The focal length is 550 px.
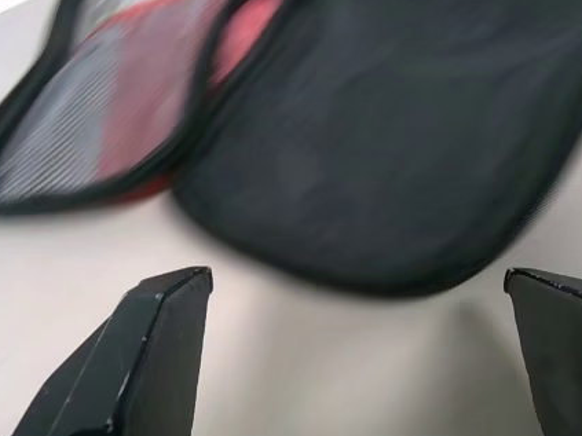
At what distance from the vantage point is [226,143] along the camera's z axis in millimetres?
187

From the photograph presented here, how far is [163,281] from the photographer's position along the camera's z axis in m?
0.089

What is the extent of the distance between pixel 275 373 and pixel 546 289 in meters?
0.060

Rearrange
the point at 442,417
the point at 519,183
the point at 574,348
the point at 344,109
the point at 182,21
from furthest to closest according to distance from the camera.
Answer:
the point at 182,21 > the point at 344,109 > the point at 519,183 > the point at 442,417 > the point at 574,348

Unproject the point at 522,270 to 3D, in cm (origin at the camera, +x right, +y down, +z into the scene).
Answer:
(4.3, 1.0, 9.8)

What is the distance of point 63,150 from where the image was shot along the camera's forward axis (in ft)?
0.736

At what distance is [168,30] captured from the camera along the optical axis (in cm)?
24.6

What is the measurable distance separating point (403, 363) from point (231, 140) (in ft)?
0.342

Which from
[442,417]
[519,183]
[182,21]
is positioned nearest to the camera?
[442,417]

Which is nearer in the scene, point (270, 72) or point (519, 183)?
point (519, 183)

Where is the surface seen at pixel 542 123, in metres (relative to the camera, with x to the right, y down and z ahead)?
(0.067, -0.025, 0.143)

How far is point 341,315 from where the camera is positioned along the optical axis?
12.6cm

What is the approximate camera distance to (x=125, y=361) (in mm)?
66

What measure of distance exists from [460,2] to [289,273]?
121 mm

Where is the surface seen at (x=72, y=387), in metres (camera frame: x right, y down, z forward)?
(-0.026, 0.020, 0.064)

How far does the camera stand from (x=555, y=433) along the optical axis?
0.079 m

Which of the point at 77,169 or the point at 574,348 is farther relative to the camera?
the point at 77,169

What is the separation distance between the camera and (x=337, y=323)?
12.4 centimetres

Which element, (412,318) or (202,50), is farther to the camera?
(202,50)

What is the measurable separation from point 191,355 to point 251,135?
10.9 centimetres

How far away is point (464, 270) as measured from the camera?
12.2 centimetres

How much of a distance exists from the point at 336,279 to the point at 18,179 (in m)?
0.153

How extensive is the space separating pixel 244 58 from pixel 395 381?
13.9 cm
